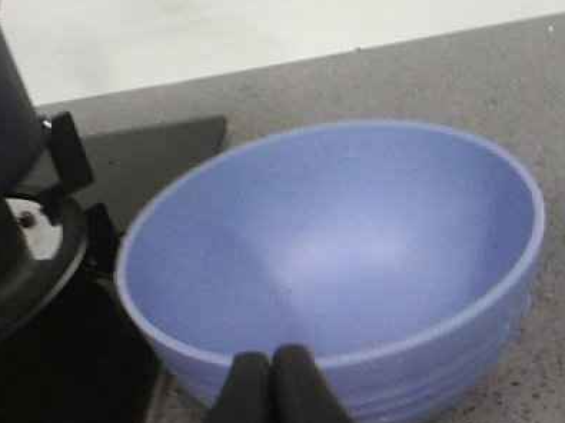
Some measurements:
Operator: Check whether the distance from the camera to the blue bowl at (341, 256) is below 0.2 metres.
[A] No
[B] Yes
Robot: A
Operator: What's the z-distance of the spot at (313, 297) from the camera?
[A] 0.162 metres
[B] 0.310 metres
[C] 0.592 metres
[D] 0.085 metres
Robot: B
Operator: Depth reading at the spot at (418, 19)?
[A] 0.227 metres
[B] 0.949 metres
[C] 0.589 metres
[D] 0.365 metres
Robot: C
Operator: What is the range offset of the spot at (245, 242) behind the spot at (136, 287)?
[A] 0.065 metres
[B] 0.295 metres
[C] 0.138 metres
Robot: A
